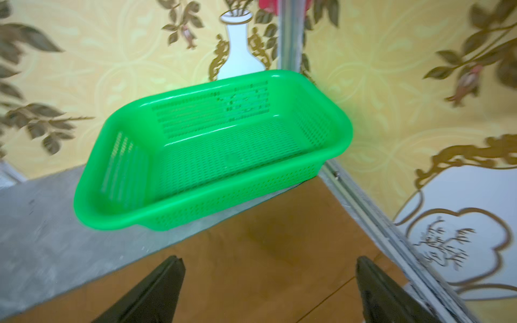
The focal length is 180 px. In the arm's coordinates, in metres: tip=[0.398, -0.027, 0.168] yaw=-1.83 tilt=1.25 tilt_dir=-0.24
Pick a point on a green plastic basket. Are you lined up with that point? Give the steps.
Green plastic basket: at (198, 148)
Where the gripper would land if it went straight down: (273, 316)
Error right in the picture ≈ -0.154 m
Error up in the picture ≈ 0.272 m
Picture right, in the arm's axes = (cos(yaw), sin(yaw)) = (cos(-1.83), sin(-1.83)) = (-0.256, -0.967)
Picture up, in the arm's axes = (-sin(yaw), cos(yaw)) = (0.967, -0.256)
Move = error right · picture right + error up · picture up = -0.154 · (-0.256, -0.967) + 0.272 · (0.967, -0.256) = (0.302, 0.079) m
New position = tip + move = (0.398, -0.027) + (0.302, 0.079) = (0.700, 0.052) m
Distance to move = √(0.302² + 0.079²) = 0.312 m
Lined up (within 0.02 m)? 0.312 ≥ 0.02, so no
